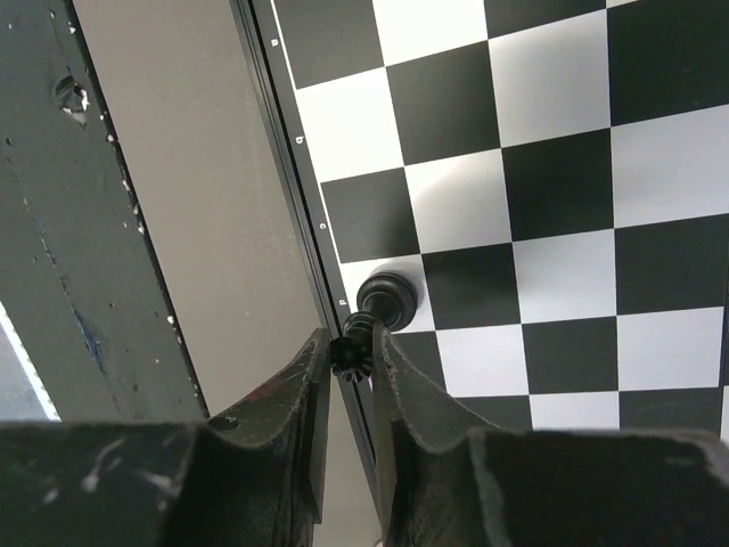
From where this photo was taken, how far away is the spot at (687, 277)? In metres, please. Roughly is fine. 0.16 metres
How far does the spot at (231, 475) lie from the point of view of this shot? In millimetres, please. 45 millimetres
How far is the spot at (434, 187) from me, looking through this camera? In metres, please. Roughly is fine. 0.17 metres
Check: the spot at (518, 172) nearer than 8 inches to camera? yep
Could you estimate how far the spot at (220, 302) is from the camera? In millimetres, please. 240 millimetres
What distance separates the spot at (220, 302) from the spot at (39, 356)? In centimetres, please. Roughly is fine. 14 centimetres
